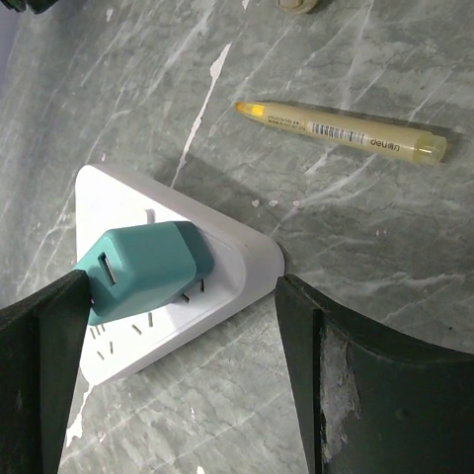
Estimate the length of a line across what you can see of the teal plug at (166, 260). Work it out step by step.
True span: about 4.9 cm
Endpoints: (89, 281), (209, 249)
Span in pixels = sqrt((209 - 89)^2 + (281 - 249)^2) = 124 px
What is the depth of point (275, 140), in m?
0.191
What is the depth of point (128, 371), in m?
0.226
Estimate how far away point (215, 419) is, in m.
0.200
